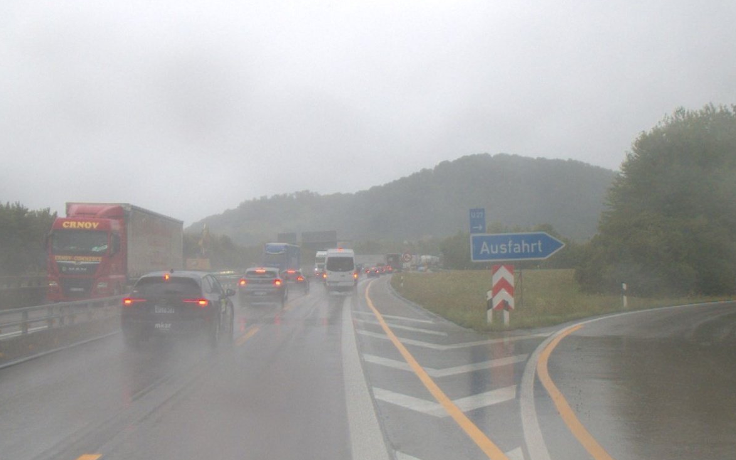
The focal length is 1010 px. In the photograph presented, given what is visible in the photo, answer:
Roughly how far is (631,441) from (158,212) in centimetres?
1580

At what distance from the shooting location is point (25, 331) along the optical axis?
16732 mm

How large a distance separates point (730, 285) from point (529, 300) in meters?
36.5

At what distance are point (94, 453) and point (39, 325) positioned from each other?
9.44 m

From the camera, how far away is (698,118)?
7359 centimetres

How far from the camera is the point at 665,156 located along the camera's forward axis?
6505 centimetres

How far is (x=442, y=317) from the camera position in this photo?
28.7 meters

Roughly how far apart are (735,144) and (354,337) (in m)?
52.3

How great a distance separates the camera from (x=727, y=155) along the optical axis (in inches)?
2719

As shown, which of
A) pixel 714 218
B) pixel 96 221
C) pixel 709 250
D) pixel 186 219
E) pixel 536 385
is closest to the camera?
pixel 186 219

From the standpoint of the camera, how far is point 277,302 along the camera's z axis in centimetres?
3883

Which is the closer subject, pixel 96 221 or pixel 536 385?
pixel 536 385

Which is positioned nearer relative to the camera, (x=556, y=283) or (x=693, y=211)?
(x=556, y=283)

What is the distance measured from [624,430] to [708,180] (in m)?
41.1

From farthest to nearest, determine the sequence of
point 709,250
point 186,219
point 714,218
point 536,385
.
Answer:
1. point 714,218
2. point 709,250
3. point 536,385
4. point 186,219

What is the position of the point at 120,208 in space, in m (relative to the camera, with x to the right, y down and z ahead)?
(-10.45, -0.88, 42.57)

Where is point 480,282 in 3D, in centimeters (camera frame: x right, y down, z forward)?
(318, 141, 2868)

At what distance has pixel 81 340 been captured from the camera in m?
19.9

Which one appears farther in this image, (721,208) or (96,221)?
(721,208)

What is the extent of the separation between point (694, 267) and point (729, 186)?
817 centimetres

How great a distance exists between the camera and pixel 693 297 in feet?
158

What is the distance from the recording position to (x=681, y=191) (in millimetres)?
63389

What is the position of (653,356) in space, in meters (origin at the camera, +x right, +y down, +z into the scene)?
(7.78, 3.28, 27.71)
